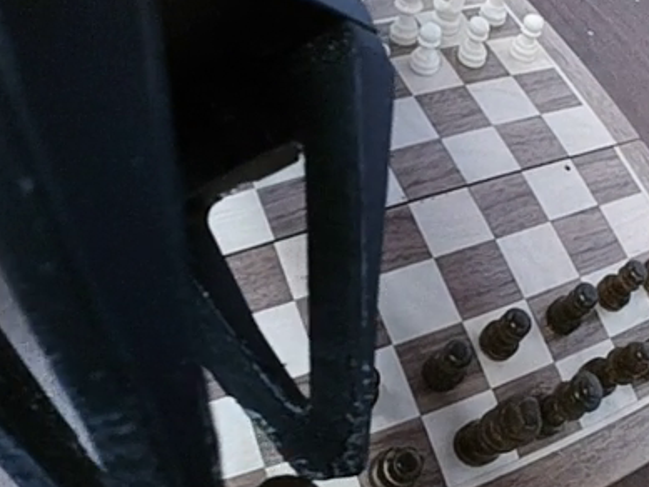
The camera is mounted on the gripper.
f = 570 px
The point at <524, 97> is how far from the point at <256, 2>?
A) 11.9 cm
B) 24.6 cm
B)
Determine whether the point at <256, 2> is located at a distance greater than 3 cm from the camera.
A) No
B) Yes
B)
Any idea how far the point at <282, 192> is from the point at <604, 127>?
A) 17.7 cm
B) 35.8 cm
A)
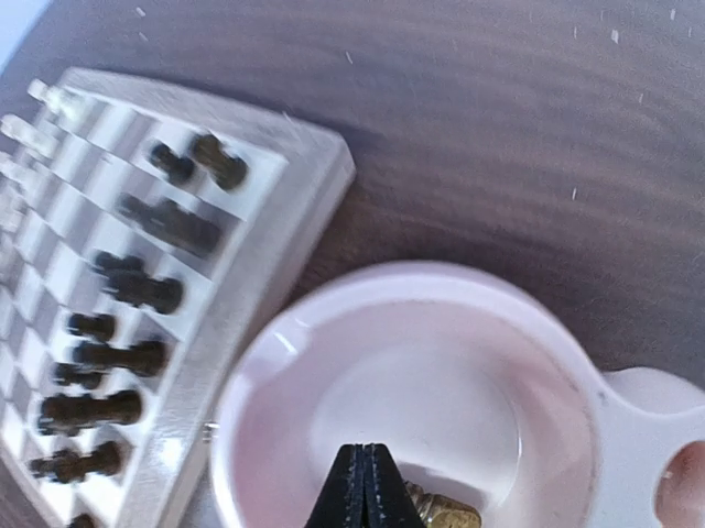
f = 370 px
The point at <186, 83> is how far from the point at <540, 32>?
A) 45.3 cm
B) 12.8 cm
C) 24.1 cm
C)
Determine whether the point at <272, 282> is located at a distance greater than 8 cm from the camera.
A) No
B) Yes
B)
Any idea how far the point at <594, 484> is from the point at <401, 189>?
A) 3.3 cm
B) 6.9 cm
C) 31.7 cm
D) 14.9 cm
D)
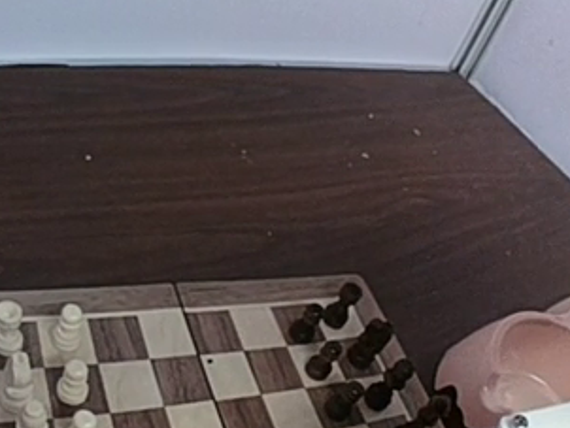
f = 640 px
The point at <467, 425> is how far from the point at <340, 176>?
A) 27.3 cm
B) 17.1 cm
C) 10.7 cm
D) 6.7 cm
A)
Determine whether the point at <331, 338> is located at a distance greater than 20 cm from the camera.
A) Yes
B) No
A)
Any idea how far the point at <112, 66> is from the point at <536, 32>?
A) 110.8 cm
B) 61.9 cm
B)
